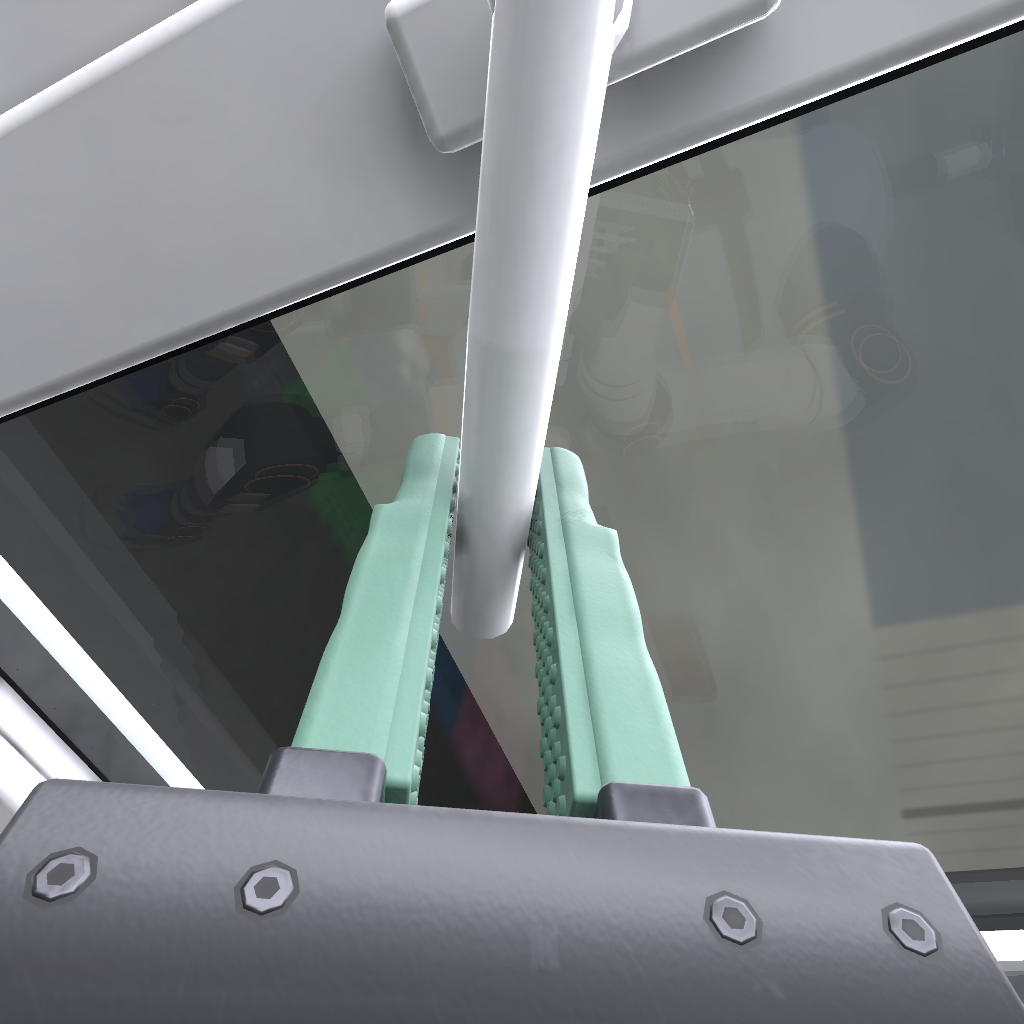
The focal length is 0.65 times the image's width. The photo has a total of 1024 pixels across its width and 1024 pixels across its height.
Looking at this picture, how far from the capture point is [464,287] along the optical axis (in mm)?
1859

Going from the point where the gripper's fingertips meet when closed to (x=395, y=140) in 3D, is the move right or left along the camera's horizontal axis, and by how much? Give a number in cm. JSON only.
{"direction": "left", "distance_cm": 2.1}

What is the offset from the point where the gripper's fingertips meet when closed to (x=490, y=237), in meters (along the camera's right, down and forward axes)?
(0.001, -0.034, -0.060)

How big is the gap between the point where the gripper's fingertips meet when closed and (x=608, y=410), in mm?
1861

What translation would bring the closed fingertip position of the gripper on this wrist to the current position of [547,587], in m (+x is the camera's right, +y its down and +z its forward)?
(0.010, 0.023, -0.051)

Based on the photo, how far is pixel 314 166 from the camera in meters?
0.153

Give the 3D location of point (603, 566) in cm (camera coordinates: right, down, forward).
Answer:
(1.6, 0.9, 11.9)

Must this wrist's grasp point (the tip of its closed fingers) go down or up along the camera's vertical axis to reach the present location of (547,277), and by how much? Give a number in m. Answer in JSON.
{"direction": "up", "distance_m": 0.028}

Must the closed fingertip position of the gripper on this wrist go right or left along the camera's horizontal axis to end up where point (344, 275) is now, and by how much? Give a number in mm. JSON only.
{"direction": "left", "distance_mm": 36}

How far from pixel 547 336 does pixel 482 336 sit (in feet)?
0.036

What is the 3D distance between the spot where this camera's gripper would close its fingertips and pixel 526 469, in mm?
37

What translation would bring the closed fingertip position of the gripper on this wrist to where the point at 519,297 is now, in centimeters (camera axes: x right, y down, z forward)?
(0.6, -2.5, -5.7)

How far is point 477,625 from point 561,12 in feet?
0.369

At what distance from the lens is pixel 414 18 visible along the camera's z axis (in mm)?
128

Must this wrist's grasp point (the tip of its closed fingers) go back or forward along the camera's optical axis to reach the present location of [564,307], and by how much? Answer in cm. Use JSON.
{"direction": "back", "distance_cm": 5.1}

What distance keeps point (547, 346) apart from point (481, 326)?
0.038ft

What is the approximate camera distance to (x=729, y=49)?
0.131m

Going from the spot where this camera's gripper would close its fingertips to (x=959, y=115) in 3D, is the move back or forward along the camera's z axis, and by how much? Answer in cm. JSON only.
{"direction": "forward", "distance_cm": 133.6}

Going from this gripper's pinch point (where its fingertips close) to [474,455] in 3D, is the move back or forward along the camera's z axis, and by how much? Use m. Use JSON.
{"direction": "back", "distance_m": 0.038}

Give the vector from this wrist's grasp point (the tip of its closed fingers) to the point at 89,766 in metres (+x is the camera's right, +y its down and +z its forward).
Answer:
(-0.216, 0.143, 0.190)
